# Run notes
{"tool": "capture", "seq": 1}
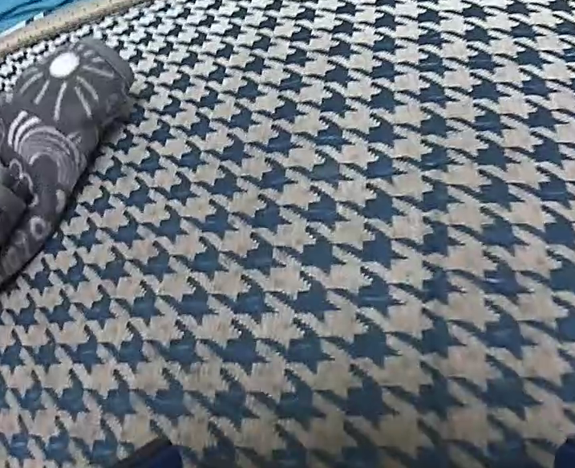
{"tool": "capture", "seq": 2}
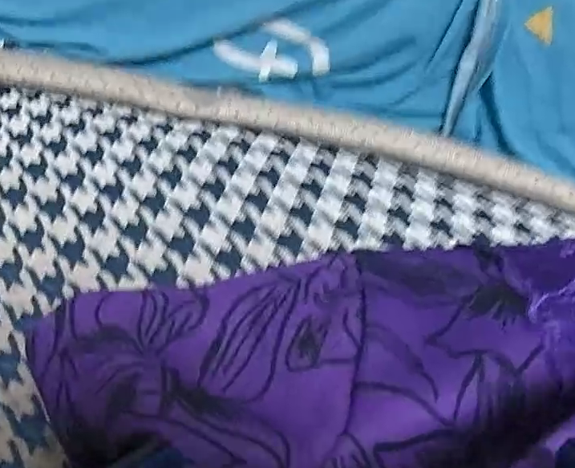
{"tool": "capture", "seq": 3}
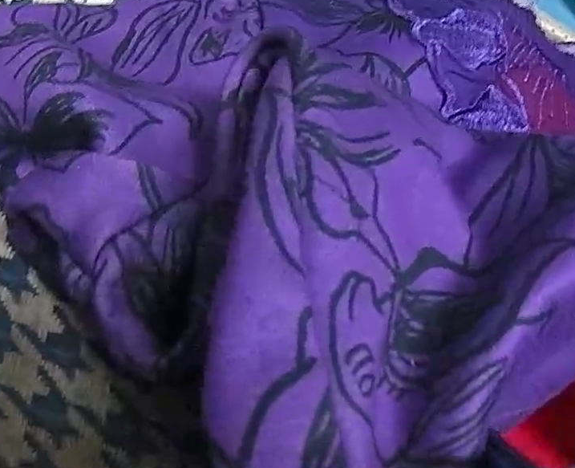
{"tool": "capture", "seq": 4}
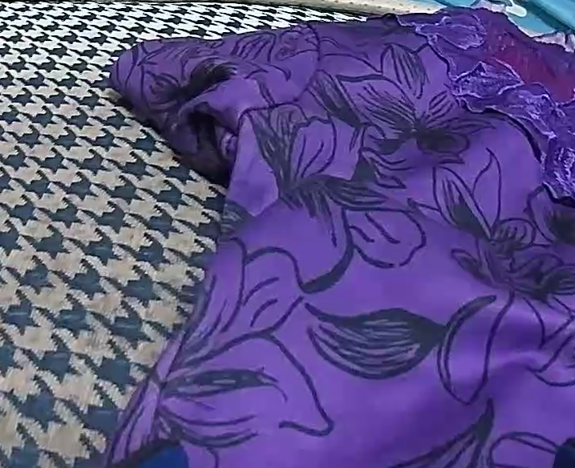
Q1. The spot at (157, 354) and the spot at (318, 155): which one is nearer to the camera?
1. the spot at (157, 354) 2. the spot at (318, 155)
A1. 1.

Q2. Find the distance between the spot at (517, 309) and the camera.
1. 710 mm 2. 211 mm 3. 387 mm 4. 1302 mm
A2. 2.

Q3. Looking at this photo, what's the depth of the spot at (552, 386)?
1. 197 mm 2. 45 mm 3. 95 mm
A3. 1.

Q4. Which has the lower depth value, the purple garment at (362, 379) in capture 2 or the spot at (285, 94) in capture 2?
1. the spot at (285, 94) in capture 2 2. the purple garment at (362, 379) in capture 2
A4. 2.

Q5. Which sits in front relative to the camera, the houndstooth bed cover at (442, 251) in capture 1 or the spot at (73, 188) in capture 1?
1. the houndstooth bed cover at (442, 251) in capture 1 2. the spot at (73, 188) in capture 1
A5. 1.

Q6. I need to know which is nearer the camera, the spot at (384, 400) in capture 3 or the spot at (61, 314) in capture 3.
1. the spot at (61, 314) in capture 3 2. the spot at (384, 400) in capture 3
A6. 2.

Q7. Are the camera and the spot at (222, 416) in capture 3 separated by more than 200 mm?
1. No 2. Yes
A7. 1.

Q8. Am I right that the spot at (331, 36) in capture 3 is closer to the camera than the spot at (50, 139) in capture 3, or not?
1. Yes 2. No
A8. 2.

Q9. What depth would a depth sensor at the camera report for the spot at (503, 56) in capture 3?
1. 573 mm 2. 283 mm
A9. 2.

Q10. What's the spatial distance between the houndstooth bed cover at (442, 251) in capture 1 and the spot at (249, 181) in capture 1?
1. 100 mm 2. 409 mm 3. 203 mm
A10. 1.

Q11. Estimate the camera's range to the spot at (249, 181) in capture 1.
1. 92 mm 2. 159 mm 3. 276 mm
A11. 3.

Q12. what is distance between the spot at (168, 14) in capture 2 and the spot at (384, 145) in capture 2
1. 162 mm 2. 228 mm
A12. 1.

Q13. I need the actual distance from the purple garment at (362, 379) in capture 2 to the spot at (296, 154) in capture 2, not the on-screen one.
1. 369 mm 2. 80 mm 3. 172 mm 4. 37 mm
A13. 3.

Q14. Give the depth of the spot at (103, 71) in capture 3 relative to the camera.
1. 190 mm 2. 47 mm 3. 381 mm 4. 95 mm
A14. 1.

